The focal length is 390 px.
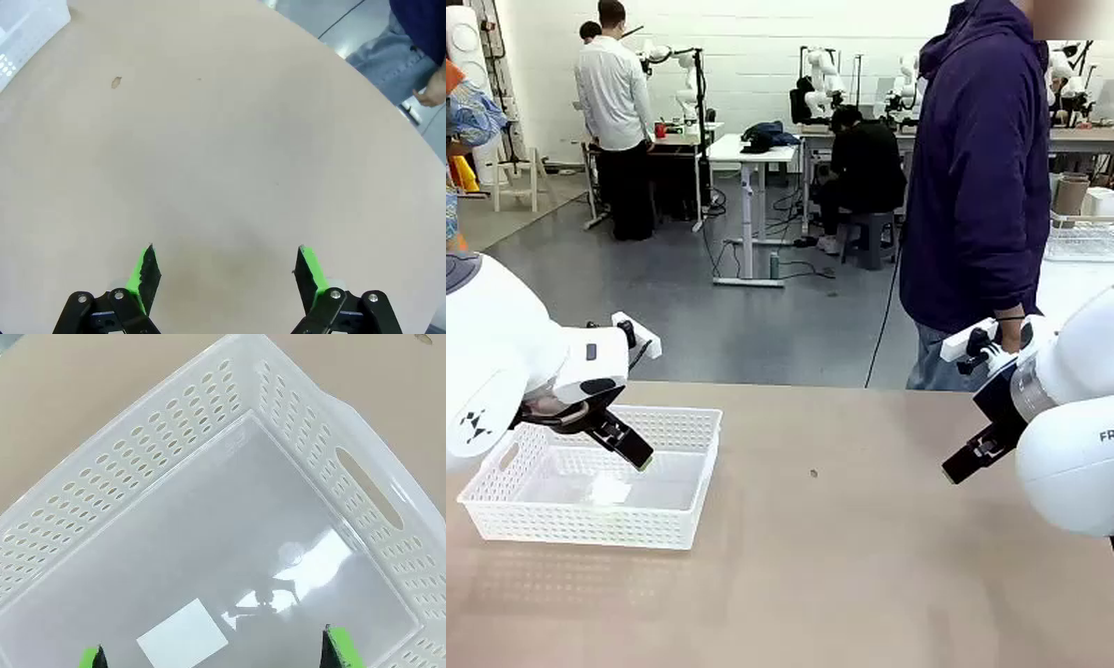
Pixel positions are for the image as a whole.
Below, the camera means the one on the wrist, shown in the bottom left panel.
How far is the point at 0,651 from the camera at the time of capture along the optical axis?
0.812 ft

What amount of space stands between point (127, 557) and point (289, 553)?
4.40 inches

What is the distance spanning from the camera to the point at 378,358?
28.9cm

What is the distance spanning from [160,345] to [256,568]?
194mm

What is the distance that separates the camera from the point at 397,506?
0.198 metres

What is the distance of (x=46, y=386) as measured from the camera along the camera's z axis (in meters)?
0.301

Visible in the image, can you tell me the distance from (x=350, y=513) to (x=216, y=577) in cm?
10.0

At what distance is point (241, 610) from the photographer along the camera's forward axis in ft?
0.822

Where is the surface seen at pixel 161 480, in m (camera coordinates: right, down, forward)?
(-0.043, -0.015, 0.273)

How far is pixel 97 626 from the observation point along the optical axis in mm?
251

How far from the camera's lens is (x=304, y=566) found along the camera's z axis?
10.06 inches

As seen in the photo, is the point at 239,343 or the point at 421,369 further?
the point at 421,369

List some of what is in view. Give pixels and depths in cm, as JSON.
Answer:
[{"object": "white label", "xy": [184, 638], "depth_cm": 24.8}, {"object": "basket", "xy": [178, 424], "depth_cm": 24.3}]

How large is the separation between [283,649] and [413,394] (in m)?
0.219

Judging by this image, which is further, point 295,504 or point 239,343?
point 295,504

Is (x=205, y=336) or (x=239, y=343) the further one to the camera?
(x=205, y=336)

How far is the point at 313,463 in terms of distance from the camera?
25.6 cm

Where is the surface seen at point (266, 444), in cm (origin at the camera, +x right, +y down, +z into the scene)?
(3.1, -4.0, 27.6)
